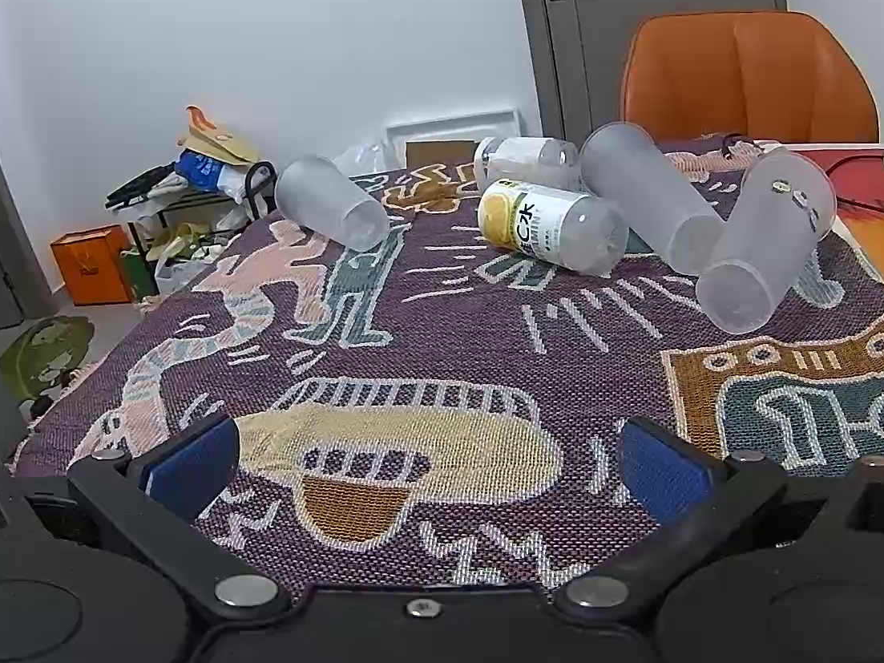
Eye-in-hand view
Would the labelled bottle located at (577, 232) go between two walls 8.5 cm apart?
yep
